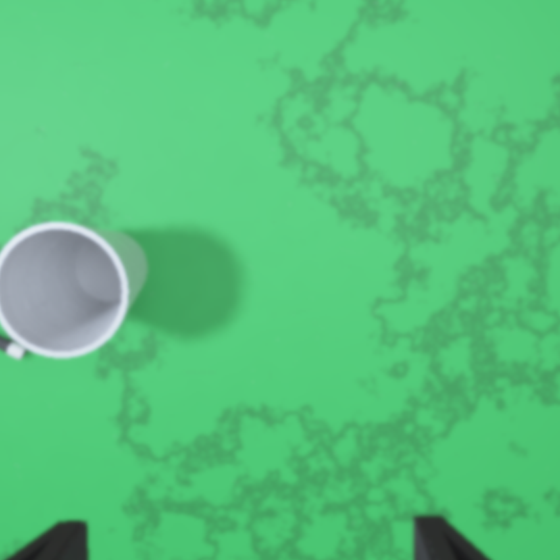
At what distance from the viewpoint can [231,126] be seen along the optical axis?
45.8 centimetres

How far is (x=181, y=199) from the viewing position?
0.47m

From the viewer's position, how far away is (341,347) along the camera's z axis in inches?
19.11

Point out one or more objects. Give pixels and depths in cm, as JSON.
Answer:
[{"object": "cup", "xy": [66, 287], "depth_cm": 45.7}]

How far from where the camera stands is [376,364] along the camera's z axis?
0.49 metres

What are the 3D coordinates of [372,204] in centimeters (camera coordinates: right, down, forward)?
(7.4, -6.0, 46.6)

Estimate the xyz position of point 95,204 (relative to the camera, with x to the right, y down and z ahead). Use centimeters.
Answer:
(-14.7, -6.0, 47.0)

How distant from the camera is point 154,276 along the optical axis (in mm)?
478

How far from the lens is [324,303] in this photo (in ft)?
1.57

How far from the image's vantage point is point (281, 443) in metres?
0.50

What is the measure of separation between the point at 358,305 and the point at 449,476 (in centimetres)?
16.5

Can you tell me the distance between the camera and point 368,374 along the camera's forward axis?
489mm
